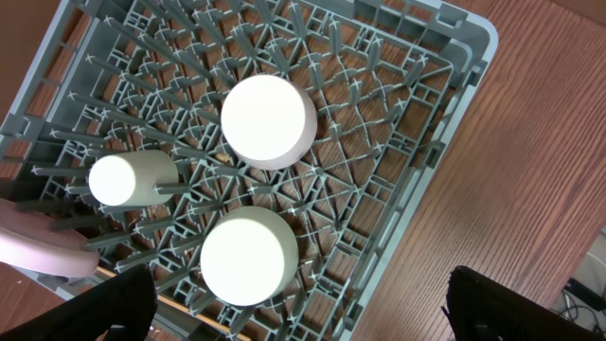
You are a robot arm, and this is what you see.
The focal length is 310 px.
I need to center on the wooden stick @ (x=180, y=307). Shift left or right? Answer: left
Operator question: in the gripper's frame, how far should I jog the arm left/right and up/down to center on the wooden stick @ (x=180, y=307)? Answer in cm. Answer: 16.5 cm to the left, 27.3 cm down
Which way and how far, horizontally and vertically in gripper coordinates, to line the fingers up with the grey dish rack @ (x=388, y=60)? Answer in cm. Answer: 11.8 cm to the right, 3.3 cm up
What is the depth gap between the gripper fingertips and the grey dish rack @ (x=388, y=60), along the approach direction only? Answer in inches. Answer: 14.7 in
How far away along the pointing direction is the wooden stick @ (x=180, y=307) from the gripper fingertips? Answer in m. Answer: 0.228 m
